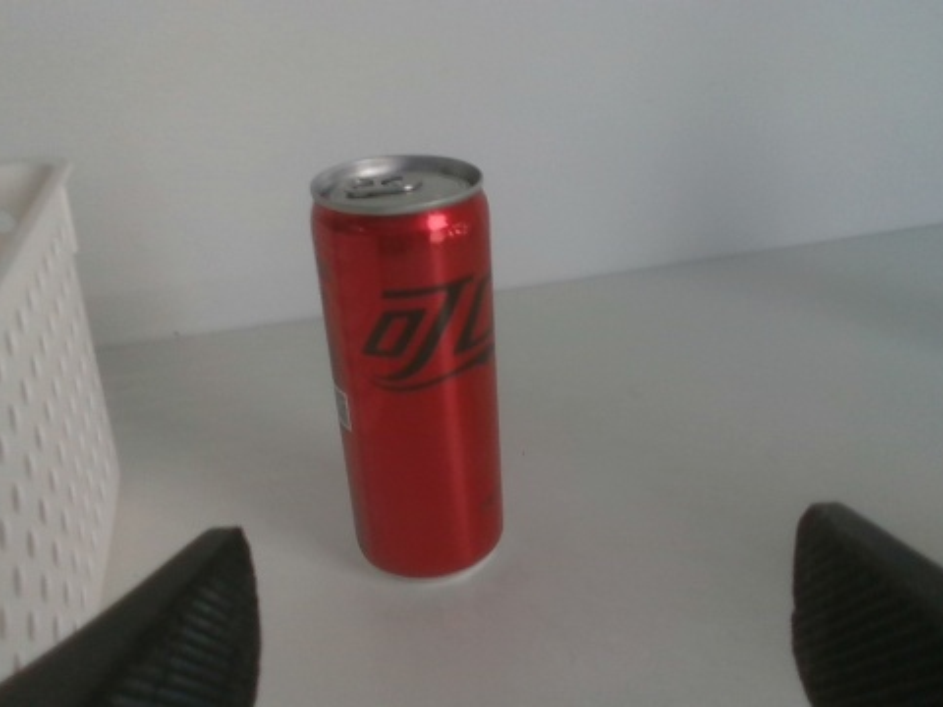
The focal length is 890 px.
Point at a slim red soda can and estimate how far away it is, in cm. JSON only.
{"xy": [397, 205], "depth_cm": 25.0}
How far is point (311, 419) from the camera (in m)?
0.431
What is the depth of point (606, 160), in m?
0.523
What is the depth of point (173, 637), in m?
0.091
